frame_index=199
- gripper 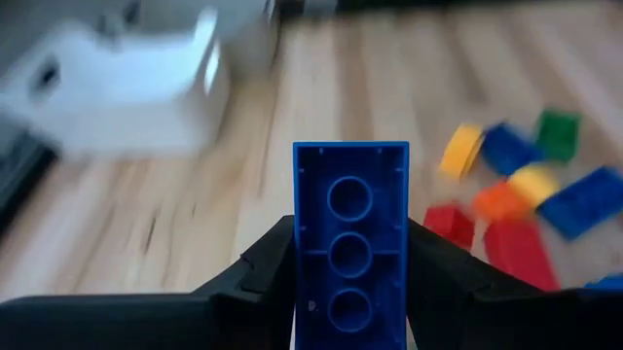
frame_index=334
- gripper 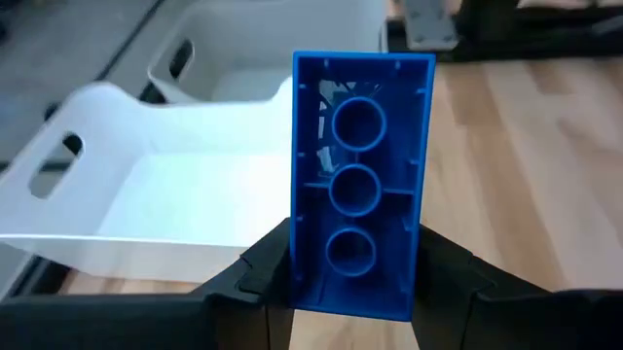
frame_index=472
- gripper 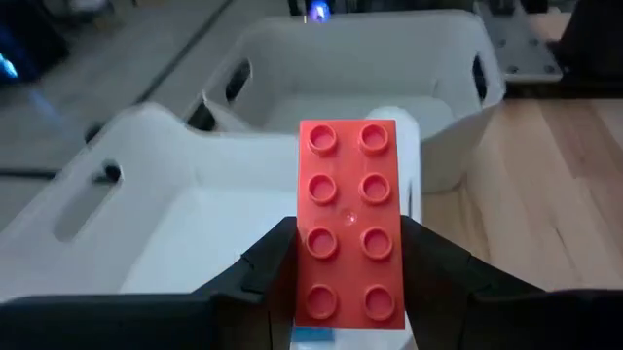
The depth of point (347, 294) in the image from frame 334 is 80 mm.
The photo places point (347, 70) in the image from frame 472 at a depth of 310 mm.
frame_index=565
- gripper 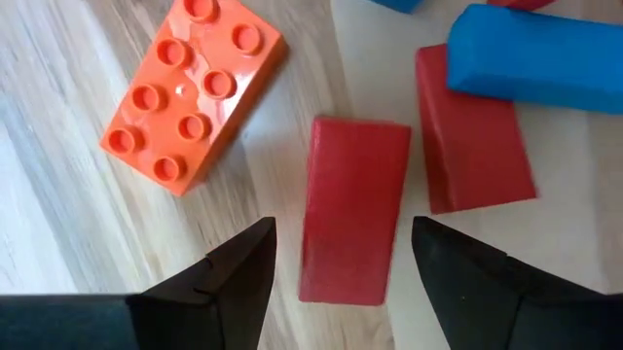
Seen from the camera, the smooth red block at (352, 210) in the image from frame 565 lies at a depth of 94 mm.
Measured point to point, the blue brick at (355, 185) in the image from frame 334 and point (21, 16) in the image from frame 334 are 3768 mm apart.
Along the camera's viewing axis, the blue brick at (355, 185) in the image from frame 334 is 78 mm out.
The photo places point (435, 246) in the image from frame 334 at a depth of 80 mm.
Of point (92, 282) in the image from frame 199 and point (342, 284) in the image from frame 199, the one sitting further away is point (92, 282) in the image from frame 199.
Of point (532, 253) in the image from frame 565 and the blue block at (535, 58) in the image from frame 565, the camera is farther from point (532, 253) in the image from frame 565.
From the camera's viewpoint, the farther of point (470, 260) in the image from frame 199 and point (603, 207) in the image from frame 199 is point (603, 207) in the image from frame 199.
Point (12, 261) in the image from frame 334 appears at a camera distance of 233 mm.
